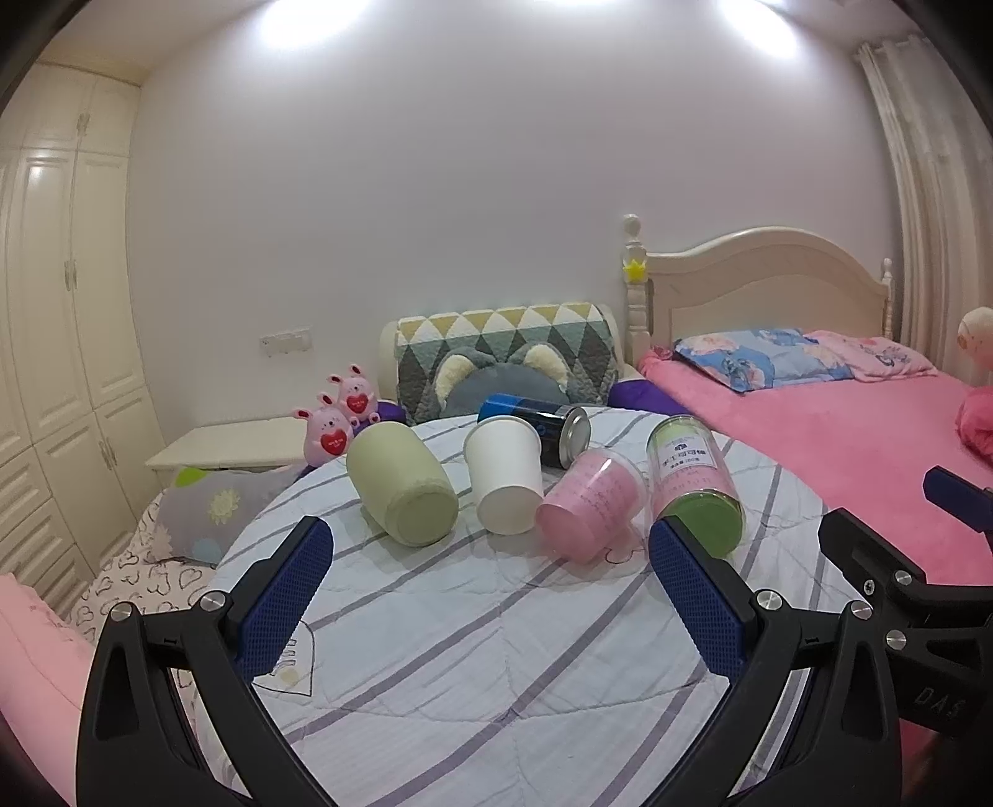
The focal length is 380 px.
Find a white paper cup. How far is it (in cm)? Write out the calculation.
Pixel: (503, 475)
Edge pixels: (470, 477), (541, 472)
Size in pixels = sqrt((541 - 470)**2 + (477 - 472)**2) = 71 px
Actual size ~ 5.8 cm
Depth = focal length * actual size / size in pixels = 380 * 5.8 / 71 = 31.0 cm
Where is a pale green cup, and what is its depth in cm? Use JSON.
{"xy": [401, 482], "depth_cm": 27.8}
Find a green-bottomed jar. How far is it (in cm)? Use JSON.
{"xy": [696, 485], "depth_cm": 21.6}
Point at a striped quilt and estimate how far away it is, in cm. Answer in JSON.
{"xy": [497, 652], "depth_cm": 18.6}
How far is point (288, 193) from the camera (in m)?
1.101
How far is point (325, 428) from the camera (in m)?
0.710
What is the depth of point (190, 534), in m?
0.812
